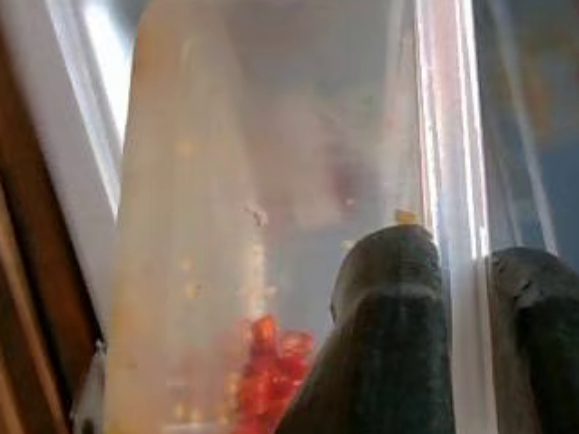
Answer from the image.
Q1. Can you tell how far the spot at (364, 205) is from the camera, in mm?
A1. 124 mm, roughly.

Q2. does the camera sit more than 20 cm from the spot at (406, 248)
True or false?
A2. False

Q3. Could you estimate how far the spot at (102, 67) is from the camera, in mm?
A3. 313 mm.

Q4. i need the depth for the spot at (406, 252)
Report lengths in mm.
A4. I'd estimate 86 mm.

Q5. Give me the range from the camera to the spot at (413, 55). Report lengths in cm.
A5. Roughly 11.9 cm from the viewpoint.

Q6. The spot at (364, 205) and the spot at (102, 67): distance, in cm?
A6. Approximately 21.7 cm.

